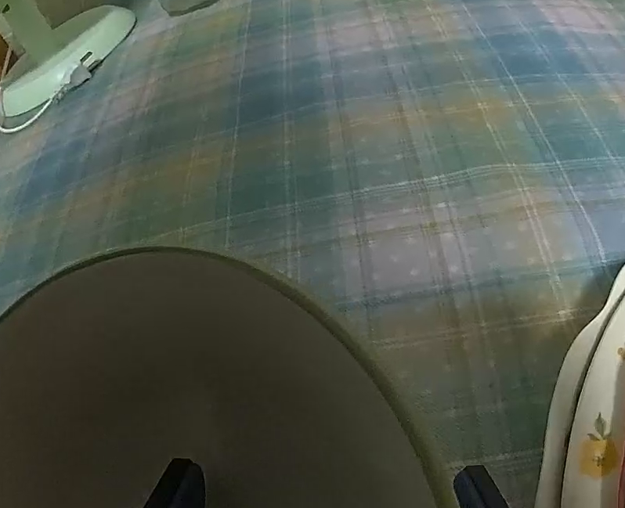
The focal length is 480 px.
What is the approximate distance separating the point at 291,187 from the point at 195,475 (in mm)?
163

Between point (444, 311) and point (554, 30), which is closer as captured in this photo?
point (444, 311)

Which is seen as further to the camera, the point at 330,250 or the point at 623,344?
the point at 330,250

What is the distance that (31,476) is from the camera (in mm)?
96

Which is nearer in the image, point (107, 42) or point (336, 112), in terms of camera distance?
point (336, 112)

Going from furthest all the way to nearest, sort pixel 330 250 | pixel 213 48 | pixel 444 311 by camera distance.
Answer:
pixel 213 48, pixel 330 250, pixel 444 311

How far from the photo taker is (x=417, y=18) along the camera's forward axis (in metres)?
0.311

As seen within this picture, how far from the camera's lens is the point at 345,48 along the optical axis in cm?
30.3

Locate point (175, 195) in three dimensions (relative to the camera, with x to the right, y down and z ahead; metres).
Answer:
(-0.075, -0.034, 0.258)

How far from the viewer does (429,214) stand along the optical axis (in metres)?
0.208

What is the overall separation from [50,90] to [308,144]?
0.998 feet

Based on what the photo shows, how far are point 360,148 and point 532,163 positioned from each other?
0.085 meters

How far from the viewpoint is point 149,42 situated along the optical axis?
0.399 meters

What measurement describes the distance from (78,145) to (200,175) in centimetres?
13.5

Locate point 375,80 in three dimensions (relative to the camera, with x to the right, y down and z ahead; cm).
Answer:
(3.6, -10.5, 27.5)

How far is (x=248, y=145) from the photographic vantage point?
0.871 ft

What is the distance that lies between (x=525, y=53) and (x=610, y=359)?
0.733 feet

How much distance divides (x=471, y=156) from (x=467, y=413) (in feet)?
0.413

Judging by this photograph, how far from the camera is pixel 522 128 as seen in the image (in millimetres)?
227

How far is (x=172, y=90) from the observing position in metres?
0.329

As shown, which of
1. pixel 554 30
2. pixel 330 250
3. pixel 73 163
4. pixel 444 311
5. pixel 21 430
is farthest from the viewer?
pixel 73 163

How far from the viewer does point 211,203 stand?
24.6 centimetres

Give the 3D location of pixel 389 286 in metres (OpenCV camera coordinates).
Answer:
(0.031, 0.013, 0.193)
